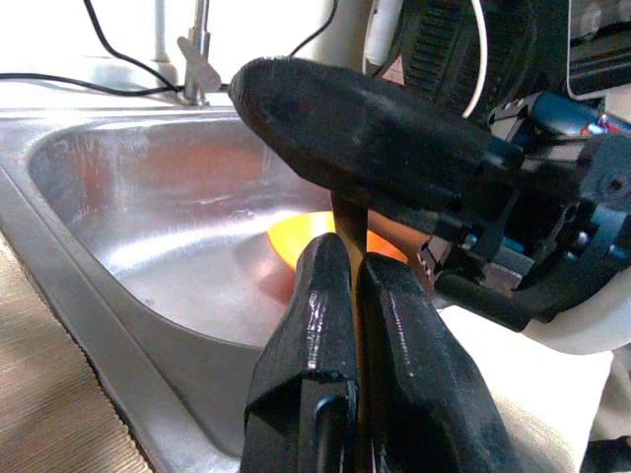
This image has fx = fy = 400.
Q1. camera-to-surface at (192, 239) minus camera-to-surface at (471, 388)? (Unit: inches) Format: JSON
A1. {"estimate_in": 18.7}

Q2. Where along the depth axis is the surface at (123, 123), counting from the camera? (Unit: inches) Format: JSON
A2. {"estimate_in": 16.4}

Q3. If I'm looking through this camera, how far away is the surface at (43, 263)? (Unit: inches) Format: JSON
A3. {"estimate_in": 8.5}

